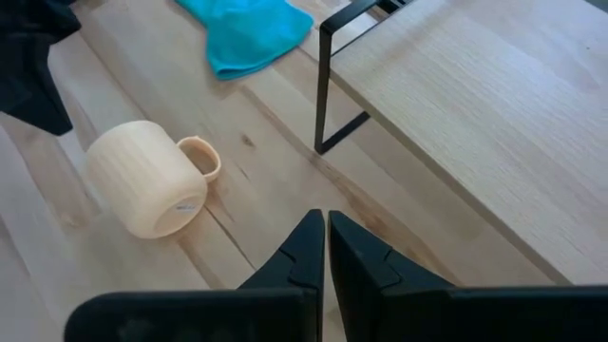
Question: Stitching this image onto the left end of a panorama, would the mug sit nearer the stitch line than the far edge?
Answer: No

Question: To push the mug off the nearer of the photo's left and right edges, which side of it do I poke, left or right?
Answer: Right

